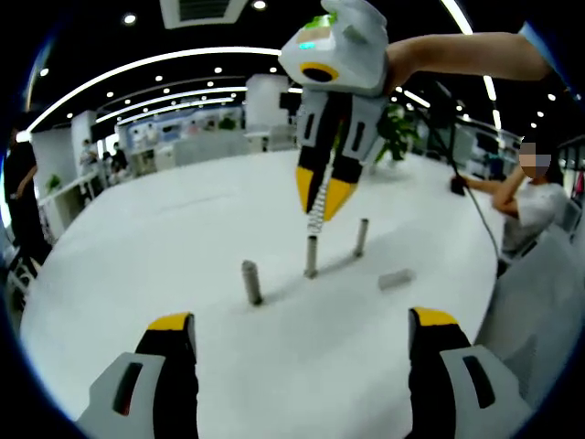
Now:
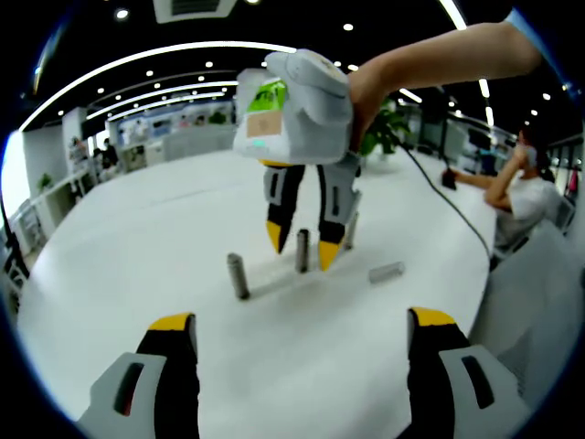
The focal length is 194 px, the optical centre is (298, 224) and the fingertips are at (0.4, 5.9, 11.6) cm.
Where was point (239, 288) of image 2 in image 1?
[253, 294]
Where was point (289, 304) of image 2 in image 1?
[298, 309]
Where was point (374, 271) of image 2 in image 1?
[383, 277]
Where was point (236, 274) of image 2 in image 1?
[249, 281]
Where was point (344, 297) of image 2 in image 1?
[352, 303]
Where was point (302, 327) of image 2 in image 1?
[311, 332]
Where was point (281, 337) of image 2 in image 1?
[290, 341]
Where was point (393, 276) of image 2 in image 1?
[402, 282]
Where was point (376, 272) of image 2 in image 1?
[385, 278]
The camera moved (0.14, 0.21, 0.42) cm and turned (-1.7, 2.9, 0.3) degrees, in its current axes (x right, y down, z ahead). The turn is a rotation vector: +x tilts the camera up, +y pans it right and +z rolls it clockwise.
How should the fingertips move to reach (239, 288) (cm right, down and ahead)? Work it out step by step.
Same point in image 1: (253, 294)
Lens distortion: small
Corrected for the turn = (253, 294) rotated by (1.7, -2.9, -0.3) degrees = (243, 289)
Parallax in x = 243 − 239 = 4 px, too small to triangulate
Depth by eye ≈ 18.6 cm
Right of the camera ≈ -6.0 cm
Down from the camera ≈ 6.6 cm
From the fingertips = (right, down, depth) − fingertips = (-6.0, 6.6, 18.6) − (0.4, 5.9, 11.6) = (-6.4, 0.7, 7.0) cm
Between the fingers? no
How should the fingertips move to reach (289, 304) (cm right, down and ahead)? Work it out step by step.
Same point in image 1: (298, 309)
Lens distortion: small
Corrected for the turn = (298, 309) rotated by (1.7, -2.9, -0.3) degrees = (289, 302)
Parallax in y = 302 − 304 = -2 px, too small to triangulate
Depth by eye ≈ 19.5 cm
Right of the camera ≈ -1.0 cm
Down from the camera ≈ 8.5 cm
From the fingertips = (right, down, depth) − fingertips = (-1.0, 8.5, 19.5) − (0.4, 5.9, 11.6) = (-1.4, 2.6, 7.9) cm
Between the fingers? no
